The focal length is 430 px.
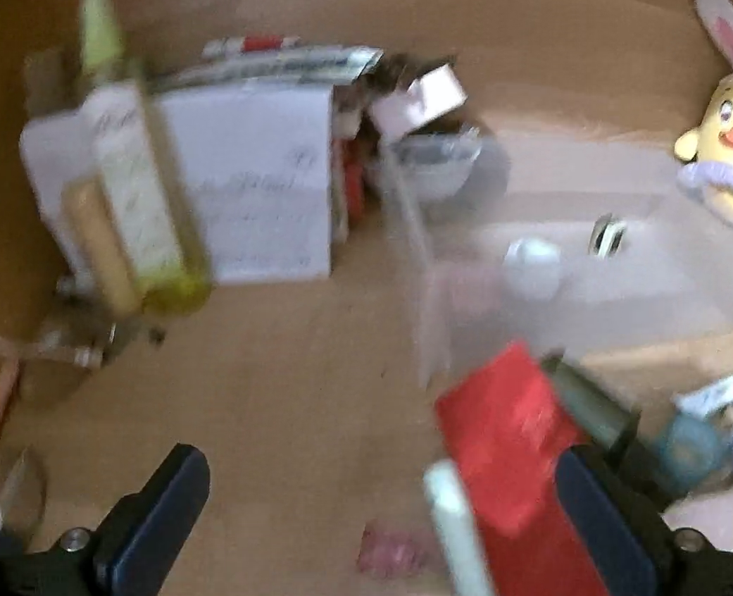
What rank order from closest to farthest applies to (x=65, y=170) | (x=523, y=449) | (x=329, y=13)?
(x=523, y=449) → (x=65, y=170) → (x=329, y=13)

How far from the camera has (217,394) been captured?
0.229 metres

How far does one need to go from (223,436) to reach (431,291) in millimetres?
128

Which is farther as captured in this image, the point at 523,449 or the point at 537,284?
the point at 537,284

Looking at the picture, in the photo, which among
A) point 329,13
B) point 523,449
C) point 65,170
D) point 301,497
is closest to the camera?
point 523,449

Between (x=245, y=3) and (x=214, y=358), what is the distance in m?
0.299

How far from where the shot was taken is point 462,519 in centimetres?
15.3

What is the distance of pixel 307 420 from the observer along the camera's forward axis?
0.700 ft

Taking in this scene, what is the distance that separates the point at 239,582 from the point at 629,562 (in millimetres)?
155

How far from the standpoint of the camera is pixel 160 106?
0.722 feet

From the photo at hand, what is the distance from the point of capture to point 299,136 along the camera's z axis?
24.2 centimetres

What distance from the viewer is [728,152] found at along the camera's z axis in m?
0.310

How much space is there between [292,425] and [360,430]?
0.035 metres

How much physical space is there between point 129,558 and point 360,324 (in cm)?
21.2

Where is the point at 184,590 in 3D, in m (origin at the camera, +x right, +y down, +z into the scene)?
(-0.081, 0.124, 0.144)

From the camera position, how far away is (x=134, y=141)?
0.208m

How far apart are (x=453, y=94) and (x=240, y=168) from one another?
0.175 meters

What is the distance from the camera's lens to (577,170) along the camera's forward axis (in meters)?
0.317

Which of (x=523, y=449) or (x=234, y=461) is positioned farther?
(x=234, y=461)

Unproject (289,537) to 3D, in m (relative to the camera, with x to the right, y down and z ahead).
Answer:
(-0.034, 0.103, 0.166)

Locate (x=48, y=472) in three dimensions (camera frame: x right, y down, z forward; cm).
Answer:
(-18.7, 9.6, 18.6)

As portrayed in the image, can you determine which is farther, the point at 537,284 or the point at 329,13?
the point at 329,13

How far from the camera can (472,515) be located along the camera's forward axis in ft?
0.510
